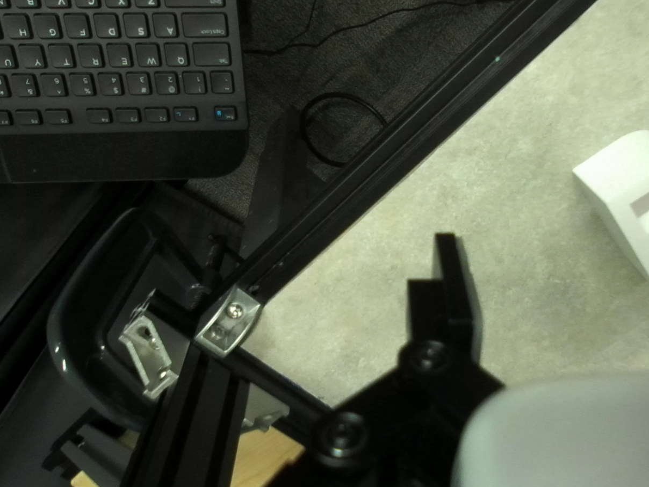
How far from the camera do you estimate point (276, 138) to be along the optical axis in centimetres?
111.1

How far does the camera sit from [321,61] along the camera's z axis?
47.17 inches

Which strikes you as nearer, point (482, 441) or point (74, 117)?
point (482, 441)

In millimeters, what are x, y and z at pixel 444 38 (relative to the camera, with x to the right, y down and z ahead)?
(249, -424, 1169)

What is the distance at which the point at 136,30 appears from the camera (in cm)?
44.2

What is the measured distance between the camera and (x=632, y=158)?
25.2 cm

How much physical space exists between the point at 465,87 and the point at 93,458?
323 millimetres

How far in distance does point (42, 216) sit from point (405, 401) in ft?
2.283

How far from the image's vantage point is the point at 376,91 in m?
1.220

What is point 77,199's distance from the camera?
2.471ft

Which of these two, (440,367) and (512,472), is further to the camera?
(440,367)

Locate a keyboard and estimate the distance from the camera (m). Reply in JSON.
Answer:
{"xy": [56, 55], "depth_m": 0.422}

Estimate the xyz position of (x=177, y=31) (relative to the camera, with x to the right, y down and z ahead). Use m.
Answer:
(-0.111, -0.161, 0.449)

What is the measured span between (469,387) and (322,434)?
1.03 inches

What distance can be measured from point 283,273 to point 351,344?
58 mm

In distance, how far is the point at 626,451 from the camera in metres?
0.068

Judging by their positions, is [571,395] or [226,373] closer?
[571,395]

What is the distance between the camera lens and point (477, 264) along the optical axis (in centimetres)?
30.1
